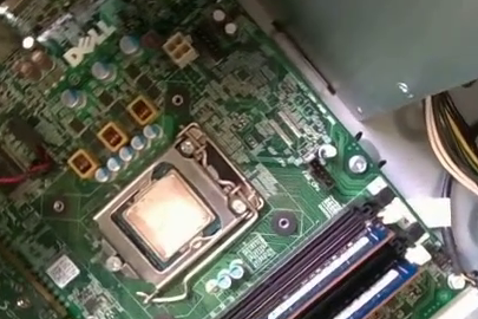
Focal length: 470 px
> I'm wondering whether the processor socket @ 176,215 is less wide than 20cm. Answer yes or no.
yes
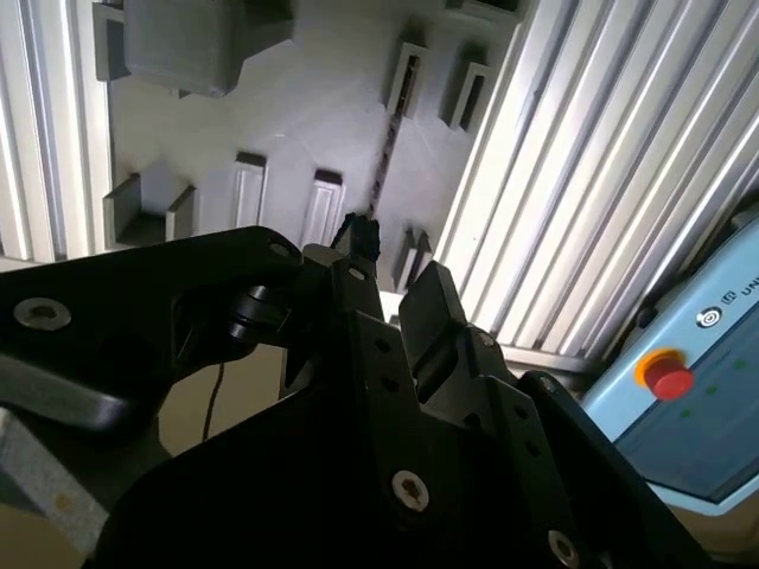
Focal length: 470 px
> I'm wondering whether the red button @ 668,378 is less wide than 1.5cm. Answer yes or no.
no
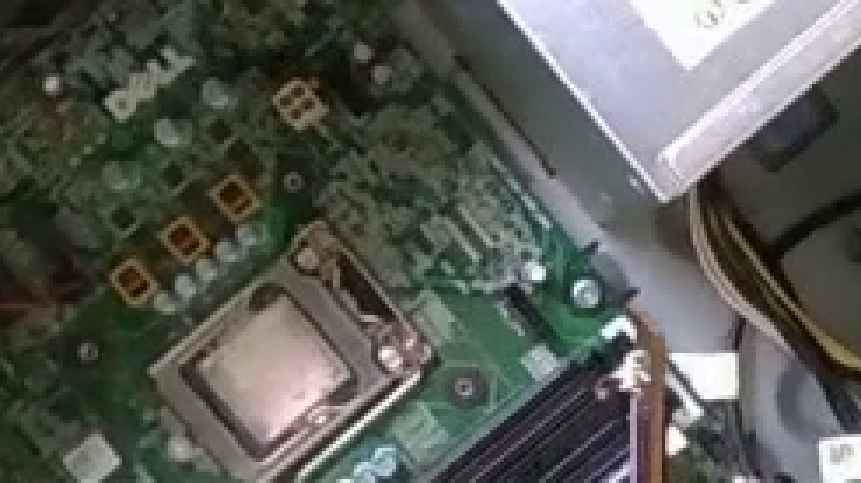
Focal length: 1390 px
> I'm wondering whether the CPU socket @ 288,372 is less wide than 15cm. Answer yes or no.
yes
